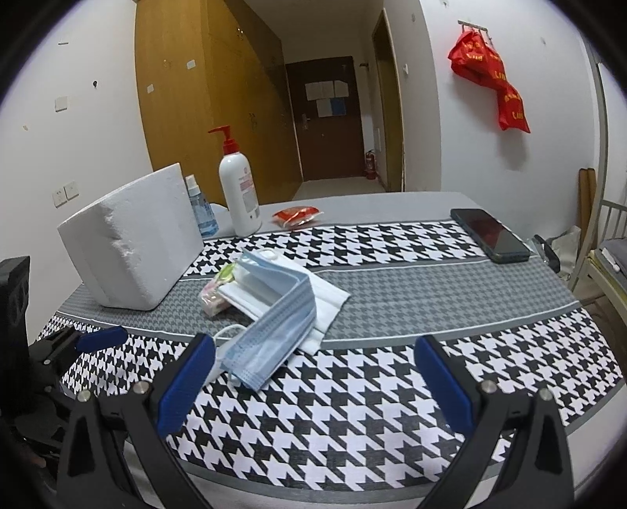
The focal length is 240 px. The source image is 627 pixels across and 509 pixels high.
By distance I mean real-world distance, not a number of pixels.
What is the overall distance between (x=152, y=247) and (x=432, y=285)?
0.347 m

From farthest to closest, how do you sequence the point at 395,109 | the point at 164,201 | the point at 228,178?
the point at 395,109 → the point at 228,178 → the point at 164,201

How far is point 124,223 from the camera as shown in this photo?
0.708 feet

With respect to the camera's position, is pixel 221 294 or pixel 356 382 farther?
pixel 221 294

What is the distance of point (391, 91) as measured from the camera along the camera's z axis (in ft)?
6.508

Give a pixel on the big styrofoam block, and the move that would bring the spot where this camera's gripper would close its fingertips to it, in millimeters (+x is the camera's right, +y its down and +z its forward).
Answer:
(133,239), offset (-222, -70, 103)

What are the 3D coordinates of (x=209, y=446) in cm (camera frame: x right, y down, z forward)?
(-7.5, 12.9, 12.5)

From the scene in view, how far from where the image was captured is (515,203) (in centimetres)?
108.3

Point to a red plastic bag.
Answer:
(490, 78)

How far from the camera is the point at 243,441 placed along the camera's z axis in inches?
5.09

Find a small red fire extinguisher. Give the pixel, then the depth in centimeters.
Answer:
[369,165], 333.9 centimeters

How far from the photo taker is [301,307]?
0.187 m

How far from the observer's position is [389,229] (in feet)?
1.174

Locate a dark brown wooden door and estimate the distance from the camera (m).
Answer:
[329, 118], 3.160 m

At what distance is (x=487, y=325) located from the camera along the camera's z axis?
0.176 m

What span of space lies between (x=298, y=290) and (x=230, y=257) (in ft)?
0.703

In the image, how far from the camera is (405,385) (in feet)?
0.499

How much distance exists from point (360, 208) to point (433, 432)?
396mm

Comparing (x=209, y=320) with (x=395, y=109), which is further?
(x=395, y=109)

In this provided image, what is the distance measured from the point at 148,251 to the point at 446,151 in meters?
1.338

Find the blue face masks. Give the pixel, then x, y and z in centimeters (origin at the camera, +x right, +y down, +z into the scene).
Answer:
[274,313], at (-2.9, 3.5, 17.3)

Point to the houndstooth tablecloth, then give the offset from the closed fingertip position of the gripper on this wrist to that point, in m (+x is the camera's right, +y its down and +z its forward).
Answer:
(353, 415), offset (0.026, 0.065, 0.011)

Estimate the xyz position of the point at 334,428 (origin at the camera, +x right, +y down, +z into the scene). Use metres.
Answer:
(0.014, 0.108, 0.134)
